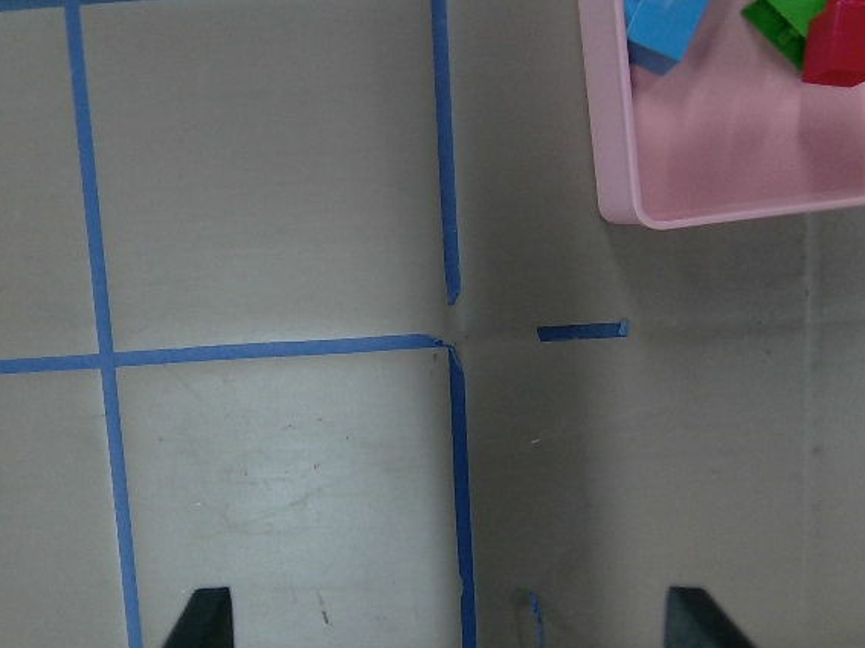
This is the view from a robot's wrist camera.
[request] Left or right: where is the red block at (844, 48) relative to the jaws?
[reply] right
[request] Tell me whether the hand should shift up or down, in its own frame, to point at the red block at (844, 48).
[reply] up
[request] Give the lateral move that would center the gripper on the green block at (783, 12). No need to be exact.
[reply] right 215 mm
